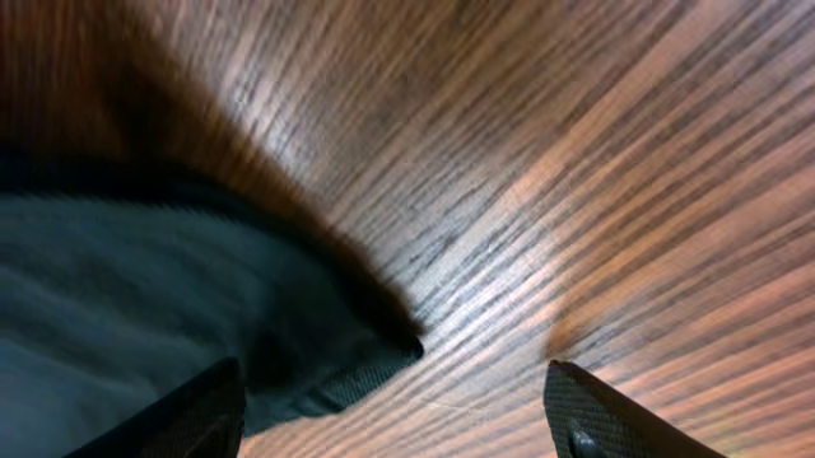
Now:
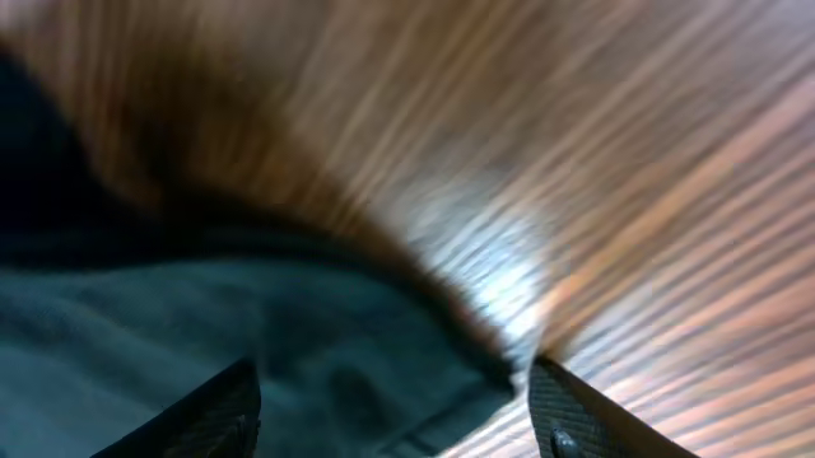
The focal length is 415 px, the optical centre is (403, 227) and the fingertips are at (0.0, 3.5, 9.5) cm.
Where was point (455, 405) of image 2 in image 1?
[356, 360]
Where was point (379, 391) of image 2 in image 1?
[285, 347]
